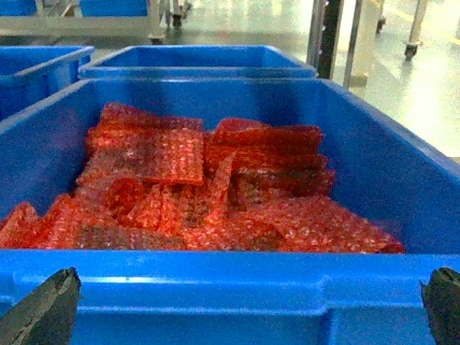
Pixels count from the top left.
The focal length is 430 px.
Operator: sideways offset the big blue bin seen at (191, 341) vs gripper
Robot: left 1.8 cm
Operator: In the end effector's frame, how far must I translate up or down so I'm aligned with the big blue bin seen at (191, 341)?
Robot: down 8.3 cm
